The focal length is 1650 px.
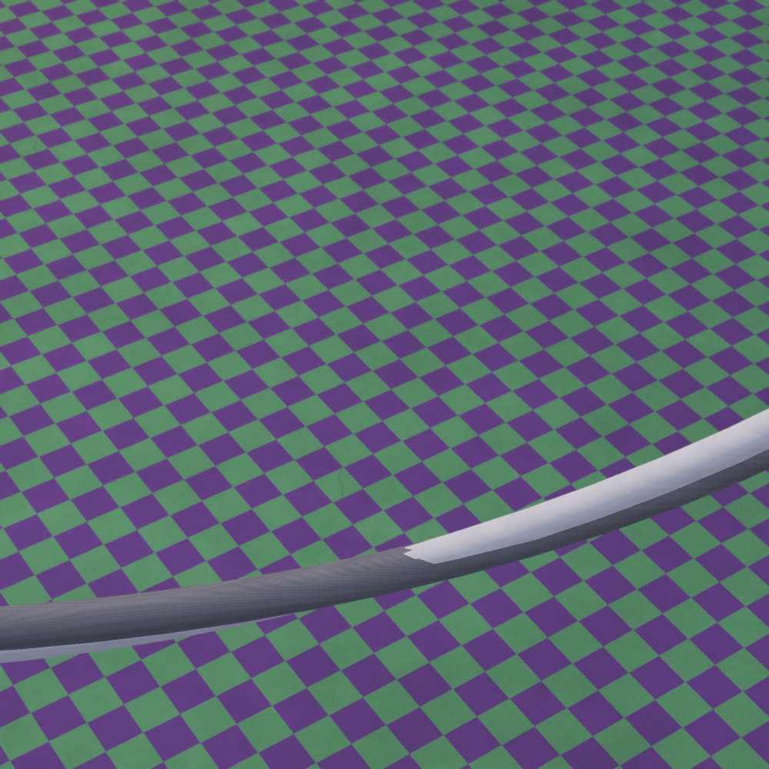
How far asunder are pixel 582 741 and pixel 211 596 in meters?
0.294

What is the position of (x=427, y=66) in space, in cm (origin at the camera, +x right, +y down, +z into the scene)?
(3.0, -21.7, 112.9)

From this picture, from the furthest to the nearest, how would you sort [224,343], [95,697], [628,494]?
1. [224,343]
2. [95,697]
3. [628,494]

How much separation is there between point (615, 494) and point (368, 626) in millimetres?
309

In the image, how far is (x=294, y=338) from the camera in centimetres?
91.0

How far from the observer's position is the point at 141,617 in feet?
1.530

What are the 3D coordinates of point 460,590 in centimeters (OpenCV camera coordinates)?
(3.6, 9.7, 77.6)

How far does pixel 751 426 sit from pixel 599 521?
51mm

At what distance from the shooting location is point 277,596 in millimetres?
471

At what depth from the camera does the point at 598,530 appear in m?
0.473

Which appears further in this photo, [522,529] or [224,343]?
[224,343]

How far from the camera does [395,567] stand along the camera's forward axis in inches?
18.61

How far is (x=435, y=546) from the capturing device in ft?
1.555

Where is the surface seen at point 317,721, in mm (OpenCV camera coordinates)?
(-29, 146, 717)

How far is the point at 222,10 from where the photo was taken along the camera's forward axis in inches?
46.43

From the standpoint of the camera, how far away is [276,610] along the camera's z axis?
472 millimetres

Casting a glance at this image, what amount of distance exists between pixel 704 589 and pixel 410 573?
342 millimetres

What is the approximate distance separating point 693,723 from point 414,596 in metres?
0.140

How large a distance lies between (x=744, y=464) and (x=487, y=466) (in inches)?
14.80

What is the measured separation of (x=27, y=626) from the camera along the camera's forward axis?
462 mm

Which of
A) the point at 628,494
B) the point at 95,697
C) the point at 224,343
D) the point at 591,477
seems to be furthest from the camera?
the point at 224,343

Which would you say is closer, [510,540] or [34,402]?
[510,540]

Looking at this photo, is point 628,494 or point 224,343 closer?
point 628,494
